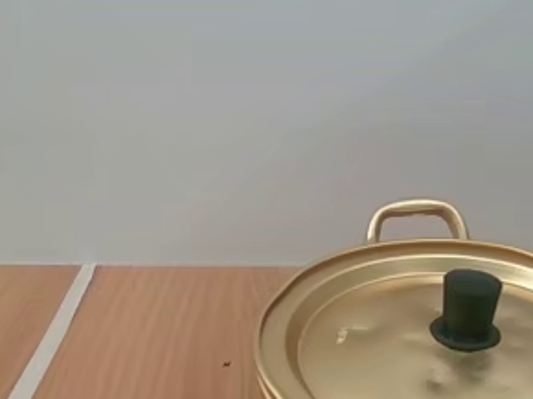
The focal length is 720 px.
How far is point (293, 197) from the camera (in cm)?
47.2
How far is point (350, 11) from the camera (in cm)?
41.3
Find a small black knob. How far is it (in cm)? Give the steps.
Location: (465, 307)
Edges: (462, 352), (468, 269)
Apparent span = sqrt((468 - 462)**2 + (352 - 269)**2) = 83 px
Real span ~ 3.2 cm
Depth = focal length * real span / apparent span = 720 * 3.2 / 83 = 27.8 cm
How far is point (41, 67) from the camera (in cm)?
42.8
